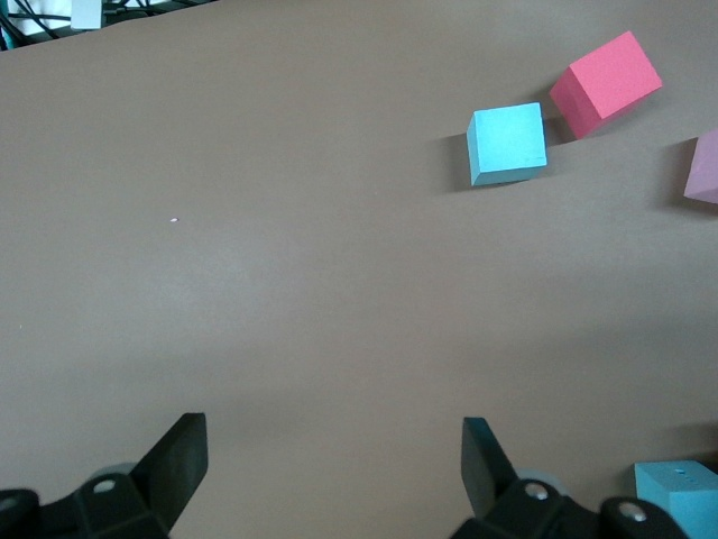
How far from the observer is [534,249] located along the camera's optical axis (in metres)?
0.46

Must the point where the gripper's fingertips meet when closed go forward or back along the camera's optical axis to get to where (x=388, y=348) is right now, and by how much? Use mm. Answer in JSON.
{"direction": "forward", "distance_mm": 309}

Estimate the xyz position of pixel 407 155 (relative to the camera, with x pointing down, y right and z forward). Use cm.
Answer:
(-12.9, 4.9, 47.3)

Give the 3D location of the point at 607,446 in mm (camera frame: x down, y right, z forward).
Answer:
(179, 254, 448)

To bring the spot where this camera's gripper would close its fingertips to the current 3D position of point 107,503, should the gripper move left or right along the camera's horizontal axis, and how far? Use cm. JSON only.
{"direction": "left", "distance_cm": 4.7}

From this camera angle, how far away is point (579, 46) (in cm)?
45.3

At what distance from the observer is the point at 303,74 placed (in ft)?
1.60

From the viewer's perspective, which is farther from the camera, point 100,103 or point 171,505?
point 100,103

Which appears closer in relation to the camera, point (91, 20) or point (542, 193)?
point (542, 193)

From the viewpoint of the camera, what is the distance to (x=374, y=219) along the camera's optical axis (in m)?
0.48

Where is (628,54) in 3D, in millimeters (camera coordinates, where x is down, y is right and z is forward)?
(-199, 242, 391)

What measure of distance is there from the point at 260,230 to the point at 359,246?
11.4 centimetres

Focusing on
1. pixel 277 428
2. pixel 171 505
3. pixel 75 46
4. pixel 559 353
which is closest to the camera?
pixel 171 505

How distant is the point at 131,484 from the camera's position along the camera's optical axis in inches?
4.15

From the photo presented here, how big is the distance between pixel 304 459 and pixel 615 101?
1.566 feet

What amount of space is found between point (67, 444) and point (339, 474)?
33.1 cm

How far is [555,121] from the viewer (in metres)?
0.46

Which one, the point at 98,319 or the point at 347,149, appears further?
the point at 98,319

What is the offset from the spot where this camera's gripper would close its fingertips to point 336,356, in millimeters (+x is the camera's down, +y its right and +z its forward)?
(28, -19, 316)

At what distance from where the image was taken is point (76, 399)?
0.52 meters

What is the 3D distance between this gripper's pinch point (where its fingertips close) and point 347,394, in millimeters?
322

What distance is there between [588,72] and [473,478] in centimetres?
40.1

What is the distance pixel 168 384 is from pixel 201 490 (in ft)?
0.42

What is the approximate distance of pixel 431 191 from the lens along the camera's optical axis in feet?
1.54

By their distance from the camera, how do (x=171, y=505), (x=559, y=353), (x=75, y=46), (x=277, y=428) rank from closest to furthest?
(x=171, y=505)
(x=559, y=353)
(x=277, y=428)
(x=75, y=46)

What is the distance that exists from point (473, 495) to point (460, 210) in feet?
1.20

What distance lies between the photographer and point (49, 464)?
20.47 inches
